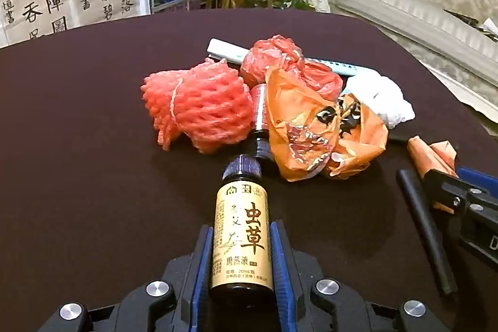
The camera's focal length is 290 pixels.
Prompt: Is the small brown bottle at pixel x=241, y=260 more than 4.5 cm wide, edge to edge? (Y/N)
Response: N.

Prompt: Which is farther out, the white tissue at pixel x=372, y=90 or the small brown bottle at pixel x=241, y=260?
Response: white tissue

Prompt: The black cap at pixel x=243, y=165 — depth, in cm? Digits only.
Response: 13.6

